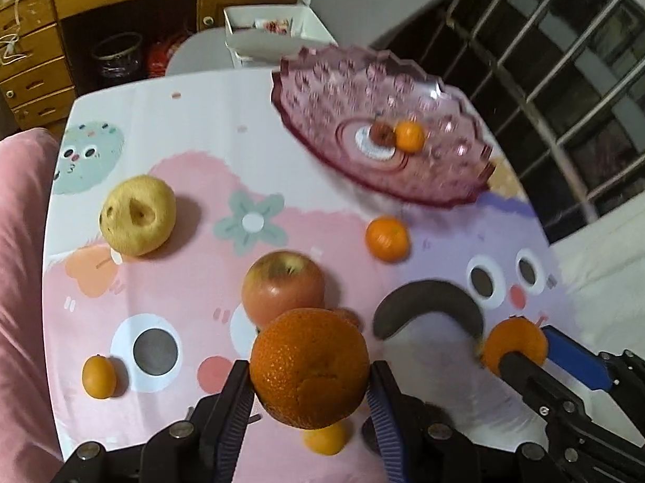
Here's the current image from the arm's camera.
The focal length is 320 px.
I need the tiny tangerine near <387, 237> at the red apple near <282, 282>. Do I move it left or right in the picture?
Answer: left
Check this for me: is the tiny tangerine near <387, 237> wider than 2 centimetres? Reply YES or NO.
Answer: YES
